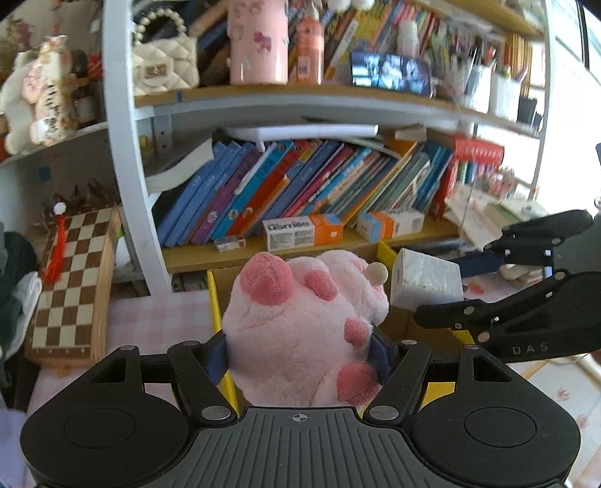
> I need to know which is nearer the camera, the pink plush toy located at (304, 325) or the pink checked cloth located at (154, 321).
It's the pink plush toy.
> Determine the distance from the pink plush toy located at (304, 325) to the chessboard located at (73, 286). A rough figure will do.
They're about 41 centimeters apart.
> For my depth test, please say which of the surface at (183, 269) and the cardboard box located at (220, 279) is the farther object.
It's the surface at (183, 269).
> how far between the charger located at (424, 279) and the pink checked cloth located at (154, 321)
A rough figure will do.
Just about 40 centimeters.
> how much deeper in the frame is the surface at (234, 40) than the charger located at (424, 279)
A rough figure will do.
Looks like 14 centimeters.
> how far past the surface at (522, 417) is the chessboard located at (73, 286), depth-wise
A rough figure will do.
29 centimeters.
> Of the surface at (235, 320) and the surface at (196, 83), which one is farther from the camera?
The surface at (196, 83) is further.
> Estimate the true distance between the cardboard box located at (220, 279) and the surface at (183, 269). A rough figure will do.
Looks like 18 centimeters.
